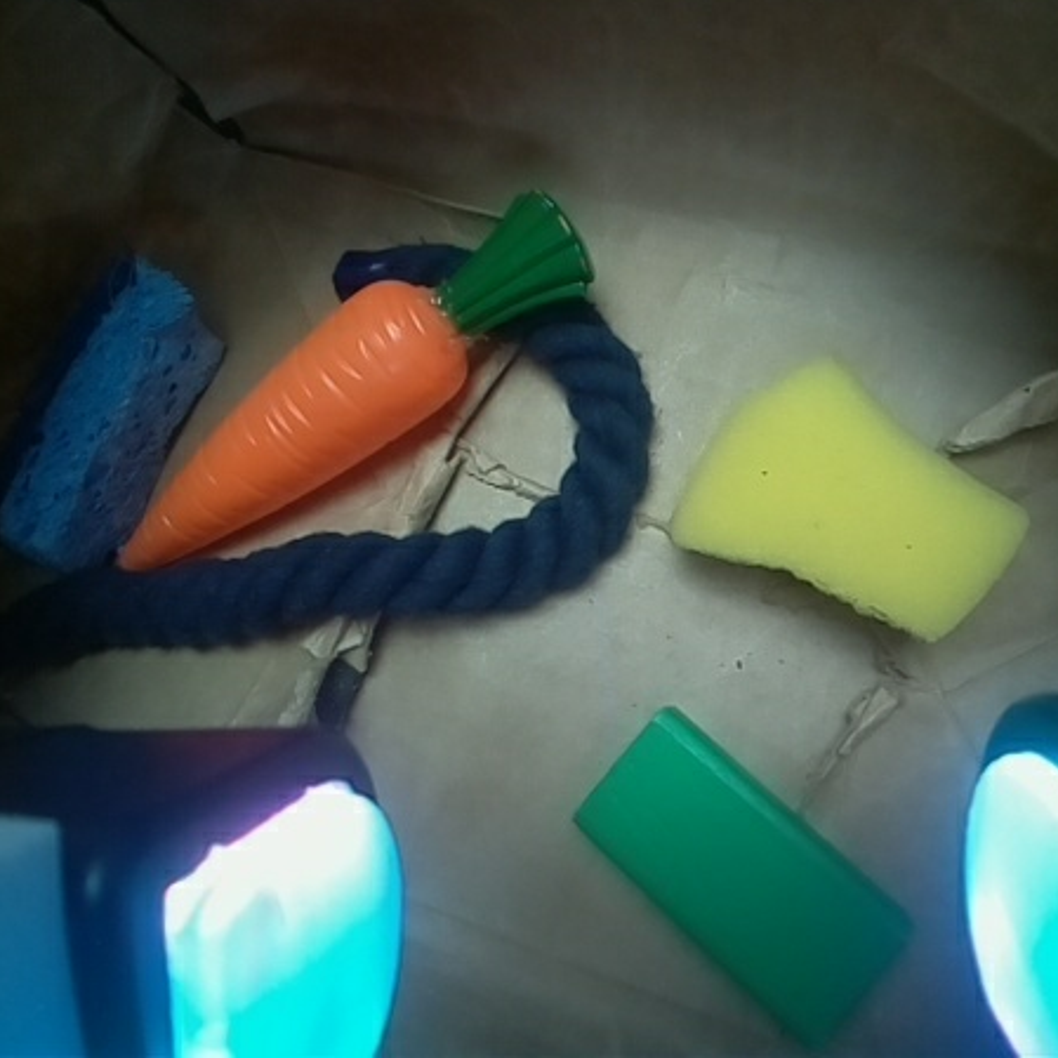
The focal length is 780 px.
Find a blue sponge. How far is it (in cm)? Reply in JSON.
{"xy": [104, 408], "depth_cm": 16.3}
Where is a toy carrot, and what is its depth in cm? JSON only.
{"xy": [319, 420], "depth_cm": 15.9}
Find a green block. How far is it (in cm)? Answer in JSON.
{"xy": [738, 875], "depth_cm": 14.4}
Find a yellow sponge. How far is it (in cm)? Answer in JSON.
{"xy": [849, 500], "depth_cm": 13.4}
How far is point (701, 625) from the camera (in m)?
0.17
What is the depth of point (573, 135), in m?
0.18
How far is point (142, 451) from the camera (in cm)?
17.6
